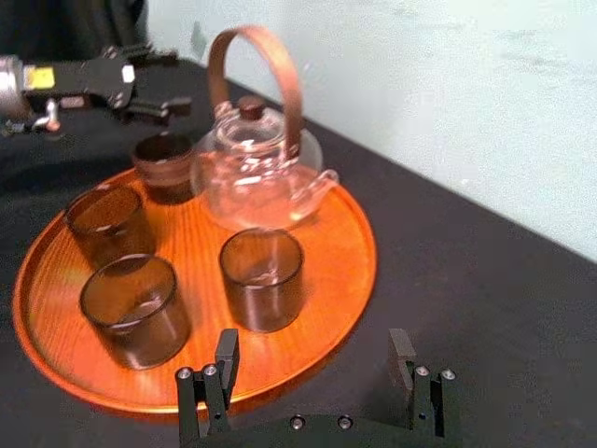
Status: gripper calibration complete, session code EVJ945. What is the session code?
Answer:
The session code is EVJ945.
So how far away from us is the black cloth-covered table @ (485, 299) in this picture? I need it in centimeters. Number only.
Answer:
32.9
how far away is the point at (319, 124) from the camera in this shot
I need it in centimeters. Number only.
Answer:
59.1
Find the distance between the arched brown handle @ (291, 93) and the camera. I need it in centimeters. Number only.
Answer:
29.9
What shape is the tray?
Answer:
Round
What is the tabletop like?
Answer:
The tabletop is black and sits against a pale wall.
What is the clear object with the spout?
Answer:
A glass teapot
what is distance of the large round orange-brown wooden tray @ (347, 266) to the camera
I need it in centimeters. Number only.
Answer:
35.2
